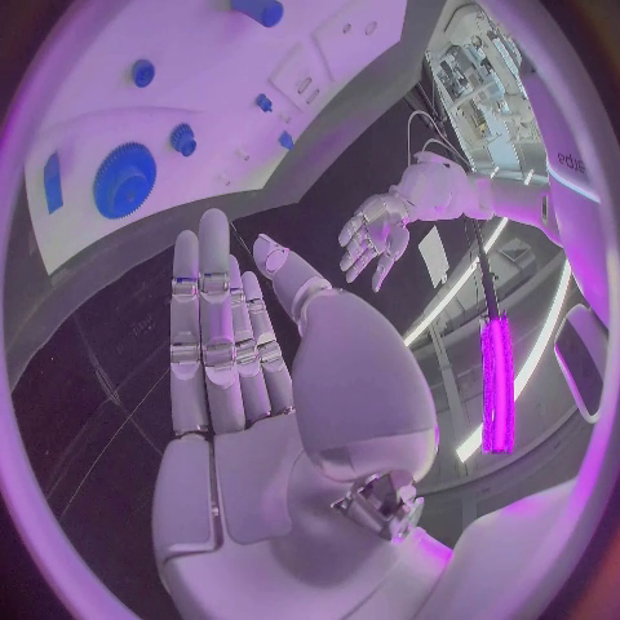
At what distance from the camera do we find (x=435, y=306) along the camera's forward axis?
2091mm

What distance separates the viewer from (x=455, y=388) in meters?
1.69

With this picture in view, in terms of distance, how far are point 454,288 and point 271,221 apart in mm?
2526

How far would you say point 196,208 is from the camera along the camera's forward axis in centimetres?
23.6

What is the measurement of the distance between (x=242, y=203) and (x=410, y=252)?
3.721 ft

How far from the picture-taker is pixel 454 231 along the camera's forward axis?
3.326 feet

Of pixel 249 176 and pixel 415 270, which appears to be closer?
pixel 249 176

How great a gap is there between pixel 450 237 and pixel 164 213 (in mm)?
1608

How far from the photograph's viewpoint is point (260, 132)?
20.6 centimetres

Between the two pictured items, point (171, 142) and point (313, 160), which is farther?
point (313, 160)

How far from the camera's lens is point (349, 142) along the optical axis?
21.53 inches

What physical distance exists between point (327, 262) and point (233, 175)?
884 mm

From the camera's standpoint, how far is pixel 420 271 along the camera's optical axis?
1107 millimetres

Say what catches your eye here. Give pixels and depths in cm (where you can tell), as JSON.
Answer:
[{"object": "board", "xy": [246, 118], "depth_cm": 16.2}, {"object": "gear", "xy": [125, 180]}]

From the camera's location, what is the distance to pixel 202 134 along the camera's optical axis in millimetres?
134

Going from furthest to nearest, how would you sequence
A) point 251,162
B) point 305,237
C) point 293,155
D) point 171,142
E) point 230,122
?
point 305,237 > point 293,155 > point 251,162 > point 230,122 > point 171,142

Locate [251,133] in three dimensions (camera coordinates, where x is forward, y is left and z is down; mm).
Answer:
(194, 75, -201)

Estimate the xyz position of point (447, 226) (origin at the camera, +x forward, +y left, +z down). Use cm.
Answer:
(100.4, -109.3, -50.4)
